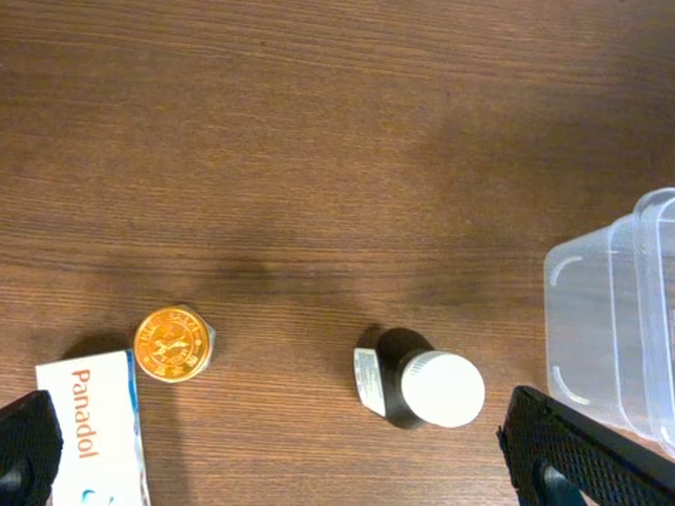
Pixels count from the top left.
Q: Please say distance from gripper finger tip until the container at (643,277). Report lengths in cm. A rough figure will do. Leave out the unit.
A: 22
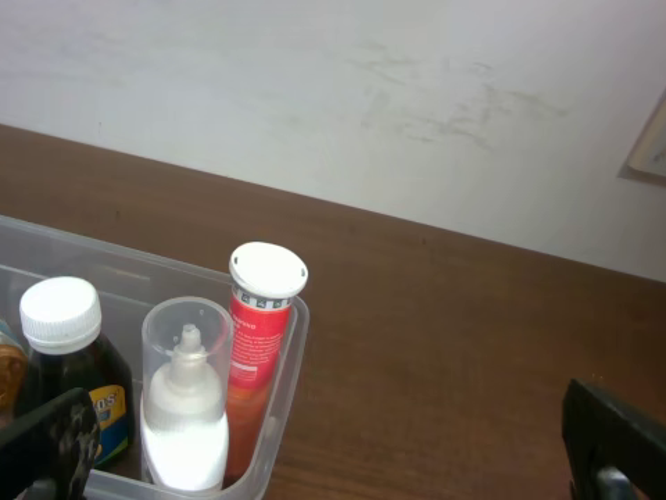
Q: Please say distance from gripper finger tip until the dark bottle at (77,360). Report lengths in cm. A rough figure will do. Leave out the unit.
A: 15
